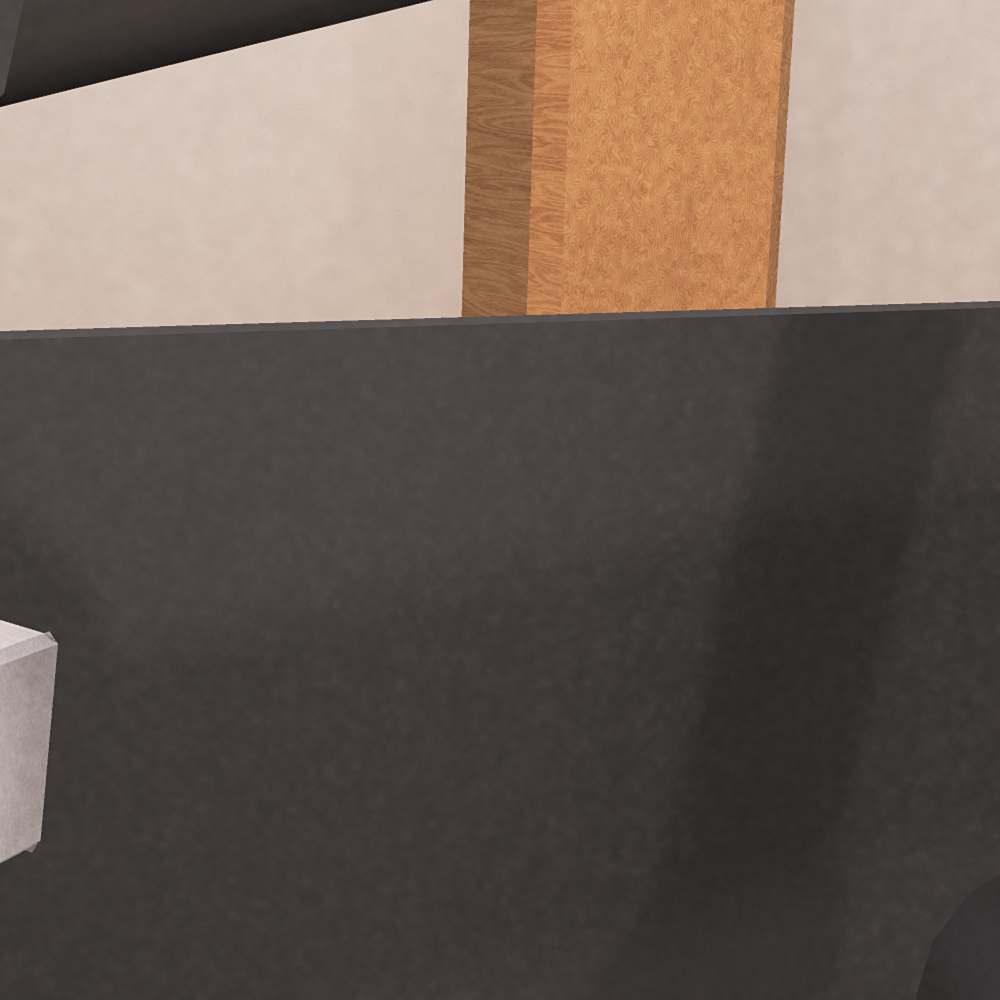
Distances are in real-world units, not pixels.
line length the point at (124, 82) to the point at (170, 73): 0.08 m
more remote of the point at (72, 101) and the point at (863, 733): The point at (72, 101)
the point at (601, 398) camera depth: 0.71 m
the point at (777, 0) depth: 2.12 m
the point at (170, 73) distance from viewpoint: 3.28 m
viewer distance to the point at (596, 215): 2.08 m
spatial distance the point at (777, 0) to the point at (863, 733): 1.49 m
